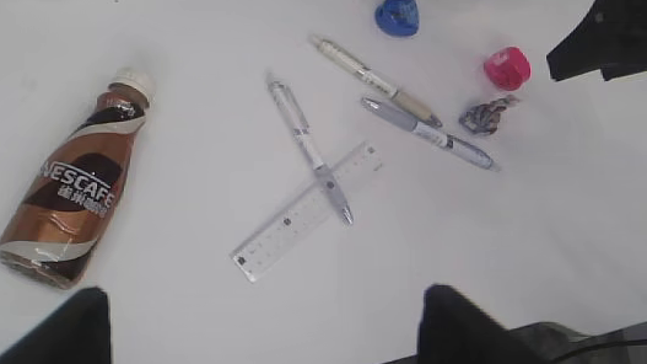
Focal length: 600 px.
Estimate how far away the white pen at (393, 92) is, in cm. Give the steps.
Actual size ~ 14.7 cm
Edge pixels: (311, 37), (441, 125)
Size in pixels = sqrt((441 - 311)**2 + (125 - 37)**2) = 157 px
Depth = focal length * actual size / size in pixels = 600 * 14.7 / 157 = 56.2 cm
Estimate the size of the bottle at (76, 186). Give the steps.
Actual size ~ 16.2 cm
Edge pixels: (31, 275), (136, 72)
Size in pixels = sqrt((136 - 31)**2 + (275 - 72)**2) = 229 px
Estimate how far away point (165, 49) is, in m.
0.507
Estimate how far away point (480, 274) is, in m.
0.537
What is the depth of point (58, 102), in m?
0.467
